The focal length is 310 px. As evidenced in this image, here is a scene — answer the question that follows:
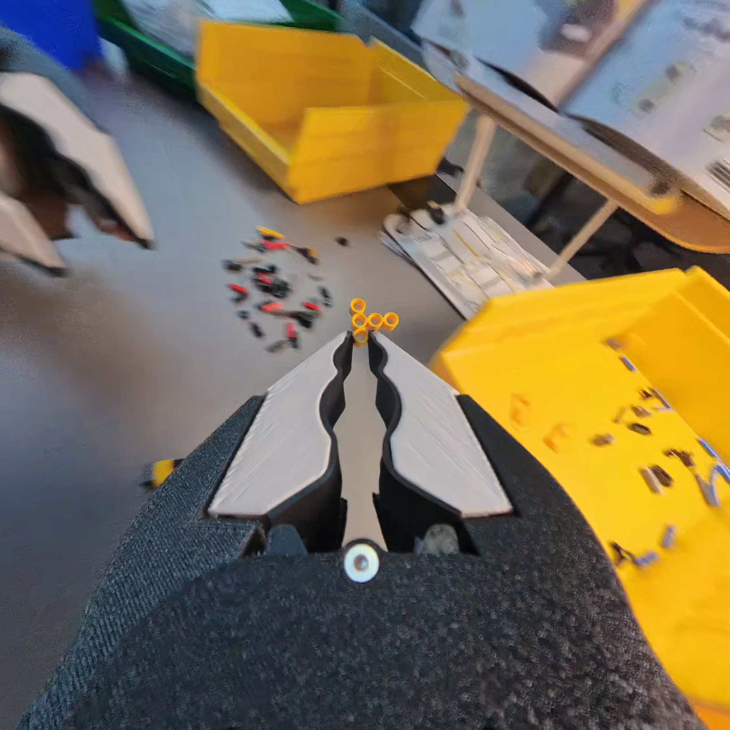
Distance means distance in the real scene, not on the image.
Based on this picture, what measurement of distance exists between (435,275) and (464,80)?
168 millimetres

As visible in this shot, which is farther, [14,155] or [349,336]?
[14,155]

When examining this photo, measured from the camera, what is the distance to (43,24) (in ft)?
1.17

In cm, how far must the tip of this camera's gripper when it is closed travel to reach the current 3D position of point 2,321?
26.7

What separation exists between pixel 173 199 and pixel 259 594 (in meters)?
0.40

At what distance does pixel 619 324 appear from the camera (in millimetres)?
338

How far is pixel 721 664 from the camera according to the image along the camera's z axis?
138mm

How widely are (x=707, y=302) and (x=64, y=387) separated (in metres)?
0.55

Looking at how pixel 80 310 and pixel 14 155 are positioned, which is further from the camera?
pixel 80 310

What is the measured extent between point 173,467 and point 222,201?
29.6 centimetres

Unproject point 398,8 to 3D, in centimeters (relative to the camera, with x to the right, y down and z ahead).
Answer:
(45.3, -478.9, 411.9)

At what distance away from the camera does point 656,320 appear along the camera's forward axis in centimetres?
33.5

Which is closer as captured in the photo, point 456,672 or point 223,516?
point 456,672

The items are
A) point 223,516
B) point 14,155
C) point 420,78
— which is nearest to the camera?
point 223,516

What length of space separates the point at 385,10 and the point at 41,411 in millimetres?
6424

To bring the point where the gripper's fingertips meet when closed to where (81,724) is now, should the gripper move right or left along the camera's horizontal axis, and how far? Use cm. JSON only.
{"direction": "left", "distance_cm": 3.4}

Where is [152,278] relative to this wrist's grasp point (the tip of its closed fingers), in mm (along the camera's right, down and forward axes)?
(-186, -61, 116)

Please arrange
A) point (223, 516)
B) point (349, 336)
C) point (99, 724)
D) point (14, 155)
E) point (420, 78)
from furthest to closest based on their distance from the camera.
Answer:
point (420, 78) > point (14, 155) > point (349, 336) > point (223, 516) > point (99, 724)

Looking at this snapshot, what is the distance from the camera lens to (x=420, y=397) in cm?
9.4

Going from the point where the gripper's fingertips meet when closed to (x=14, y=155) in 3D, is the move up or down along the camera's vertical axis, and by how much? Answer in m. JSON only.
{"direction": "up", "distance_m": 0.099}

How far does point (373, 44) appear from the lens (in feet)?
1.60

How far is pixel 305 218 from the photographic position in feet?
1.20

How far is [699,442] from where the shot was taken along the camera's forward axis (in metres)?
0.31

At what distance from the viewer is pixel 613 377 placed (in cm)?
33.7

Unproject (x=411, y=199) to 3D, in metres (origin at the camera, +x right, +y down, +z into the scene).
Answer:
(0.069, -0.242, 0.448)

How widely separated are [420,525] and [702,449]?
41.2 cm

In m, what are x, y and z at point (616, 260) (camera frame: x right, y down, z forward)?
(1.375, -0.570, 1.671)
